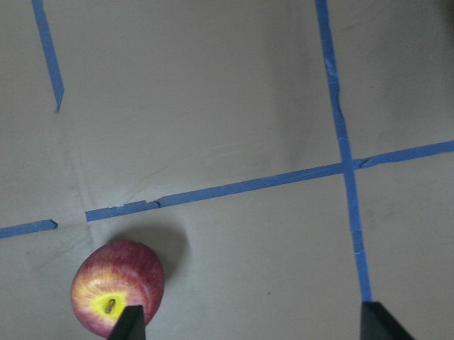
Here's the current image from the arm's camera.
Must the end effector translate rightward to align with the red apple at (121, 275)?
A: Yes
B: No
B
23 cm forward along the gripper axis — would that still leave it short of the red apple at (121, 275)?
A: Yes
B: No
B
